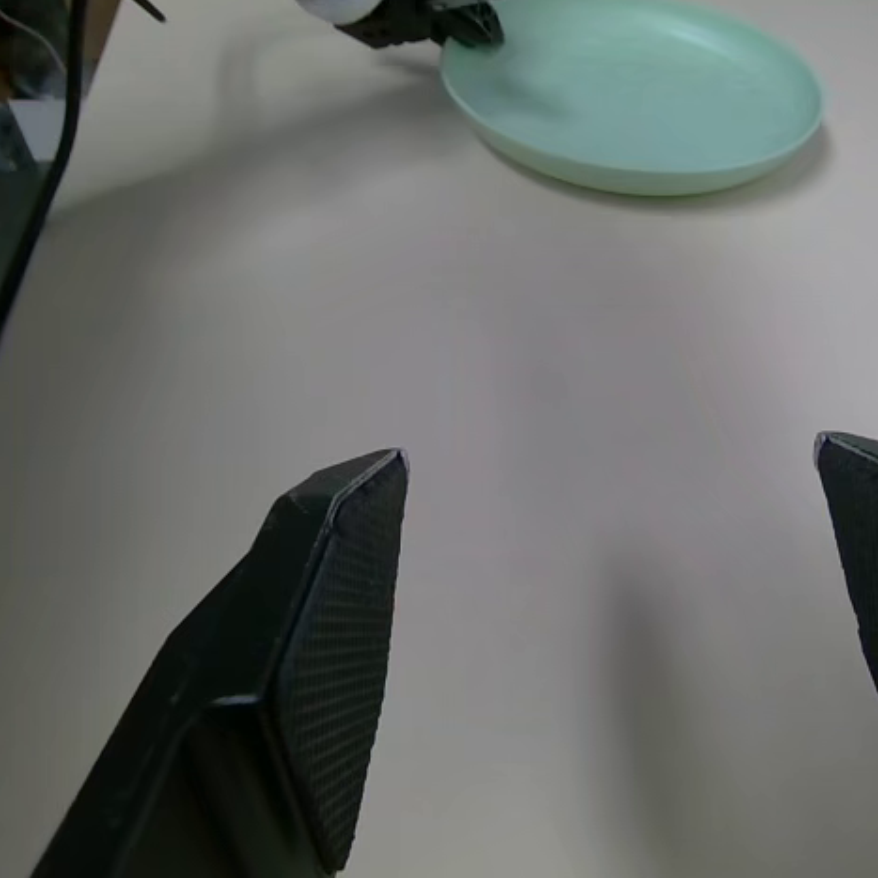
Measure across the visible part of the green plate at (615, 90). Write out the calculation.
Actual span ~ 19.0 cm
Endpoints: (443, 69), (819, 116)
Span in pixels = sqrt((819 - 443)**2 + (116 - 69)**2) = 379 px
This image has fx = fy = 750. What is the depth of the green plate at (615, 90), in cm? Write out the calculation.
Depth = focal length * actual span / span in pixels = 750 * 19.0 / 379 = 37.6 cm
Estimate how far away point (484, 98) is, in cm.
37.4
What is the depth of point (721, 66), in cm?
43.2
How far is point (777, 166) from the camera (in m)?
0.343
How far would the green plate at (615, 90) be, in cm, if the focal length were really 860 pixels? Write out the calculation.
Depth = focal length * actual span / span in pixels = 860 * 19.0 / 379 = 43.1 cm
